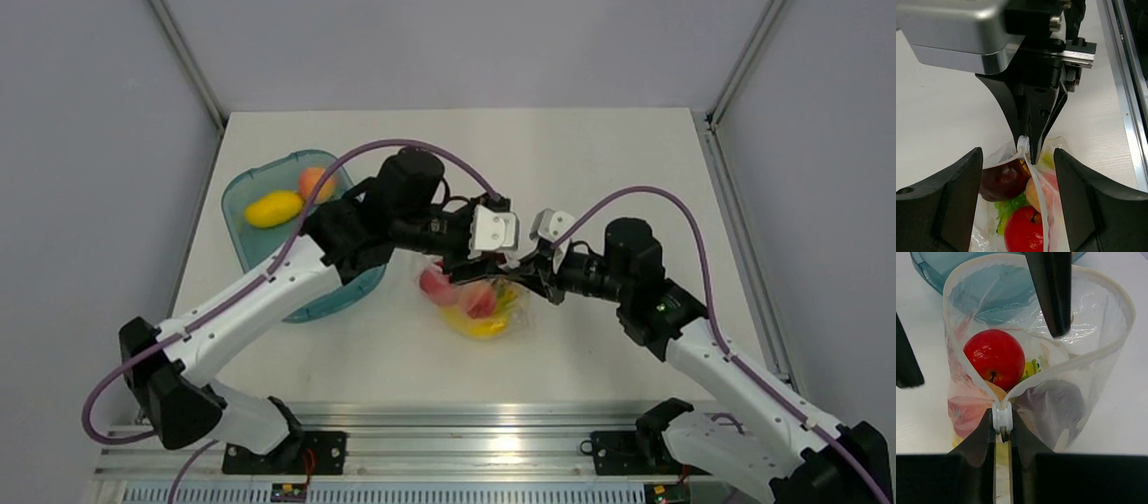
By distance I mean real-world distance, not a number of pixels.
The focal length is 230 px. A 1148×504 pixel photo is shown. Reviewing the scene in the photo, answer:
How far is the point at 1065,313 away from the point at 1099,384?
0.344 meters

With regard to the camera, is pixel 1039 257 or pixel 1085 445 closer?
pixel 1039 257

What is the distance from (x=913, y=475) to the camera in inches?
1.19

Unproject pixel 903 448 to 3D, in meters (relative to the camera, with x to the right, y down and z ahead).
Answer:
(-0.173, 0.102, 0.314)

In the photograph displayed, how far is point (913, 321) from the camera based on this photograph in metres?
0.422

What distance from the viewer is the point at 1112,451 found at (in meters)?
0.365

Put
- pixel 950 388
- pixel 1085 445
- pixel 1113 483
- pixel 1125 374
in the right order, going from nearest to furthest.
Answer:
pixel 1113 483, pixel 950 388, pixel 1085 445, pixel 1125 374

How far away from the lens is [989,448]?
0.084 metres

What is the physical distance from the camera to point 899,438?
0.320 m

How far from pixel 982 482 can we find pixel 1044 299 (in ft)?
0.211

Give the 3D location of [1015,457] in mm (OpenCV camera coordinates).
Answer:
(-2, 29, 80)

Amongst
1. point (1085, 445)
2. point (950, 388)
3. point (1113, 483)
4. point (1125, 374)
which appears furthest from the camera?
point (1125, 374)

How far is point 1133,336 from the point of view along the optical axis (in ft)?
1.616

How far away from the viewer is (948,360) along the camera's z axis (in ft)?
1.293

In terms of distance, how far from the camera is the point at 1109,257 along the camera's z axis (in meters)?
0.617

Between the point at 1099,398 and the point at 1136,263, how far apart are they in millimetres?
430

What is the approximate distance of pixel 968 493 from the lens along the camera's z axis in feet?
0.161

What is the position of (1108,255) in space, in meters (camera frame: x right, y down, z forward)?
(0.225, -0.321, 0.619)

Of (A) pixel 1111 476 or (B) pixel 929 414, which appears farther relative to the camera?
(B) pixel 929 414

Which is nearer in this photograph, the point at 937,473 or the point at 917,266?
the point at 937,473

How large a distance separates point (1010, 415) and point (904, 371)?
55mm

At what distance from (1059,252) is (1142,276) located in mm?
641

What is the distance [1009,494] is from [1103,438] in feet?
0.574
